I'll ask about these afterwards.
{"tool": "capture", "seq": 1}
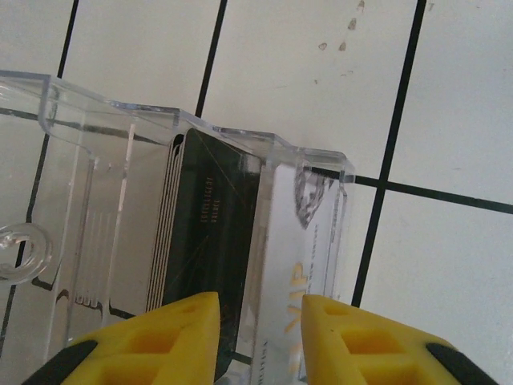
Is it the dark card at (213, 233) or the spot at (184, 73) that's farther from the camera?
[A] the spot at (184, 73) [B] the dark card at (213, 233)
[A]
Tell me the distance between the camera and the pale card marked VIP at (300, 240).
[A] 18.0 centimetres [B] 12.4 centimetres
[B]
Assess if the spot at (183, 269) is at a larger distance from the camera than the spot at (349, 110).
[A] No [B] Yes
[A]
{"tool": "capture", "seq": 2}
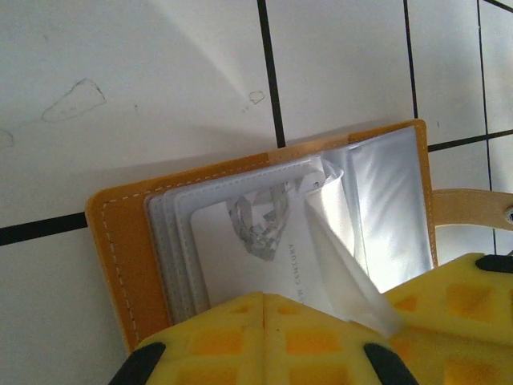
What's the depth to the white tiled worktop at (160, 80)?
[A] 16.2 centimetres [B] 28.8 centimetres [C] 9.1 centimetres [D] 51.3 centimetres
[C]
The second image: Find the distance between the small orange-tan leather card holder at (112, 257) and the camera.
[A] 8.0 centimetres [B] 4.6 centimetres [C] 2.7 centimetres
[A]
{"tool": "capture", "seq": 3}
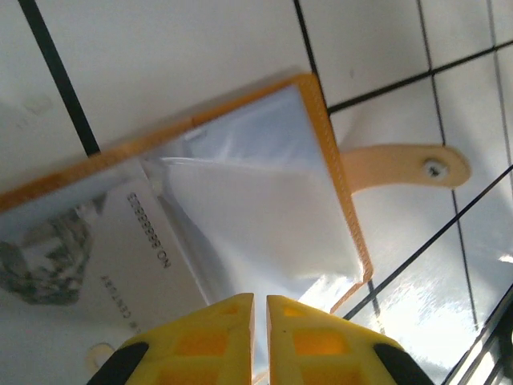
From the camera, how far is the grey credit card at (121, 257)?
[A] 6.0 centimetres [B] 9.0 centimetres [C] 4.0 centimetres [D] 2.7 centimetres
[B]
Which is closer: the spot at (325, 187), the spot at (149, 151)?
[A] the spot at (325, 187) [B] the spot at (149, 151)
[B]
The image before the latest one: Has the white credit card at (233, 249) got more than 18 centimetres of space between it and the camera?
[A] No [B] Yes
[A]
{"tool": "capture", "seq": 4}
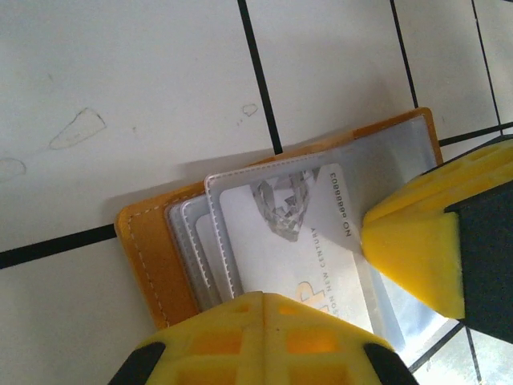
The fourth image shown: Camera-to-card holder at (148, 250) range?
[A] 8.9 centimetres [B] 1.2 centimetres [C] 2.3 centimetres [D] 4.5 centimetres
[A]
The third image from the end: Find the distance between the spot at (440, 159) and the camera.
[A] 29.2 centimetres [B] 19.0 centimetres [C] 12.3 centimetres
[B]
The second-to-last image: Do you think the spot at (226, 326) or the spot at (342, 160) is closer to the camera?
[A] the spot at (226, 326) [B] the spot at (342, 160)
[A]
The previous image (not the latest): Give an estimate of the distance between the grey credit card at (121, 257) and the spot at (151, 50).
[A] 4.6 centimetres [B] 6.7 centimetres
[B]
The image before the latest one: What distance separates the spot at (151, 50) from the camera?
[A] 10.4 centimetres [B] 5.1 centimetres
[A]
